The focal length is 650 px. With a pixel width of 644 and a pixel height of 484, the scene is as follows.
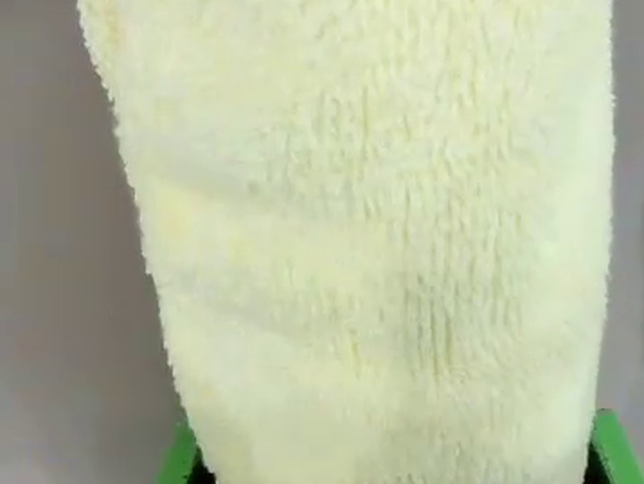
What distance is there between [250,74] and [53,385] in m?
0.102

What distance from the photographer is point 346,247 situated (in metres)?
0.074

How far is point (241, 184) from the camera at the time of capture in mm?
74

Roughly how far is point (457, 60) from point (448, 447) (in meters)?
0.050

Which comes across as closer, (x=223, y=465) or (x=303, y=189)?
(x=303, y=189)

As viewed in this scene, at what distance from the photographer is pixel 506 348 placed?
78mm

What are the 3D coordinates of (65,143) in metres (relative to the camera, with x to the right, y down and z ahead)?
(-0.053, -0.020, 0.126)

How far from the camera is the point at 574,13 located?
6.8cm

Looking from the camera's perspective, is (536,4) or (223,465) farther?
(223,465)

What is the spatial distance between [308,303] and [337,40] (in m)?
0.031

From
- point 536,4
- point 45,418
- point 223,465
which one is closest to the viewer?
point 536,4

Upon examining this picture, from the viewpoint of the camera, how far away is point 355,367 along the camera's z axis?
0.080 meters

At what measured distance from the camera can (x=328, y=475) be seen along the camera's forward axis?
0.287 ft

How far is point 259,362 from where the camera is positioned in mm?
85

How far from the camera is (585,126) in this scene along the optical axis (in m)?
0.074

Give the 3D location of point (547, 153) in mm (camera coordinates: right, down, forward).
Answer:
(26, -10, 71)

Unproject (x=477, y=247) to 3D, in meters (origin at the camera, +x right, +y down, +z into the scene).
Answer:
(0.018, 0.001, 0.073)

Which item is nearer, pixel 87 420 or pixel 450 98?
pixel 450 98

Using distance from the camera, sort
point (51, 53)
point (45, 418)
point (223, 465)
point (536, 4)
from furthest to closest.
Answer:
point (45, 418) → point (51, 53) → point (223, 465) → point (536, 4)

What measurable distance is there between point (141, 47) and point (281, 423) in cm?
5.2

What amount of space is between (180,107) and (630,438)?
207 mm

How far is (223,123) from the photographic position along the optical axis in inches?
2.83
